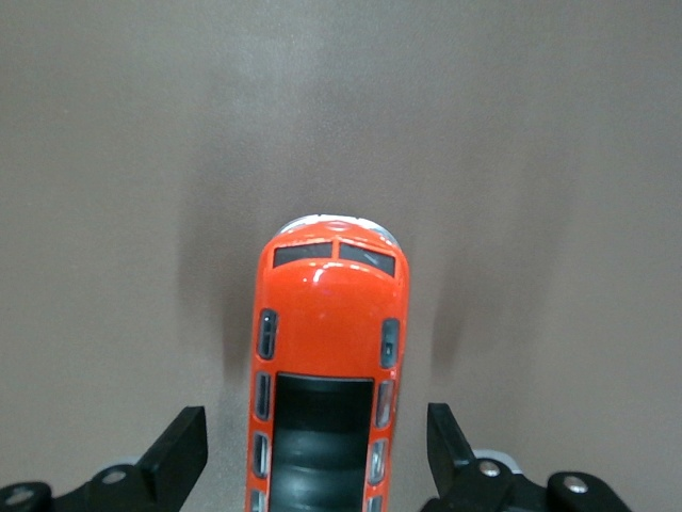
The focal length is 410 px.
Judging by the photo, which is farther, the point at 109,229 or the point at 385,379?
the point at 109,229

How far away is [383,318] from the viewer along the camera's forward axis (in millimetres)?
115

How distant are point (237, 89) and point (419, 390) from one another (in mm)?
142

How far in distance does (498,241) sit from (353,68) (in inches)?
3.49

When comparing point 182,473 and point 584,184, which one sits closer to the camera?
point 182,473

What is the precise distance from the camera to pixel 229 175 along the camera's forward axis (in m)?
0.16

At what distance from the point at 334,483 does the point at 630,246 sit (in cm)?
14.7

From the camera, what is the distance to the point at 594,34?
0.519 ft

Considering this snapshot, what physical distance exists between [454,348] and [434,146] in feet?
0.27

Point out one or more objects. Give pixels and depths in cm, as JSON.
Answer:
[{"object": "bus", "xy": [330, 320], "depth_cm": 11.3}]

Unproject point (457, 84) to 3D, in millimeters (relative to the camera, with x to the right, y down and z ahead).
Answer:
(44, -68, 160)

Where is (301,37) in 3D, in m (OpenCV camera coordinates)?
(-0.017, -0.085, 0.157)

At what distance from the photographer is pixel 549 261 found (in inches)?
6.58

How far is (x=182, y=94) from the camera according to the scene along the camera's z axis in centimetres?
15.9

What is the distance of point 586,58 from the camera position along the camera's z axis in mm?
159

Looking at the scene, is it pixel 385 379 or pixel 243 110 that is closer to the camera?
pixel 385 379

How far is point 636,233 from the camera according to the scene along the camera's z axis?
16.6cm

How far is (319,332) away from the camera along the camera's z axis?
11.3 cm
